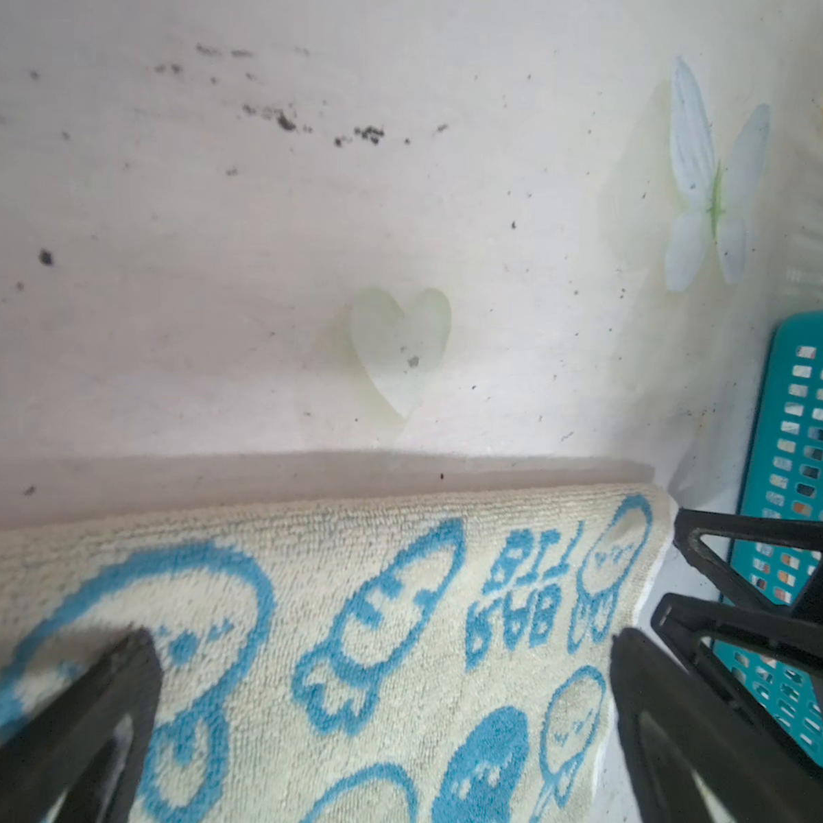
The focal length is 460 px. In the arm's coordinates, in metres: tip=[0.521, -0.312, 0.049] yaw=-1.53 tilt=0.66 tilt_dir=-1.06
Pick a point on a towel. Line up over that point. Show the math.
Towel: pixel (383, 641)
Spot straight below the gripper: (320, 596)
Gap right in the picture ≈ 0.019 m
Gap up in the picture ≈ -0.022 m
Picture right, in the arm's axes = (cos(yaw), sin(yaw)) = (cos(-1.53), sin(-1.53)) = (0.041, -0.999)
Picture up, in the arm's axes = (-sin(yaw), cos(yaw)) = (0.999, 0.041)
Move = gap right × picture right + gap up × picture up = 0.019 × (0.041, -0.999) + (-0.022) × (0.999, 0.041) = (-0.021, -0.020) m
Goal = tip + move = (0.521, -0.312) + (-0.021, -0.020) = (0.500, -0.332) m
Distance to move = √((-0.021)² + (-0.020)²) = 0.029 m
Lined up before the move (within 0.02 m)? 0.029 ≥ 0.02, so no
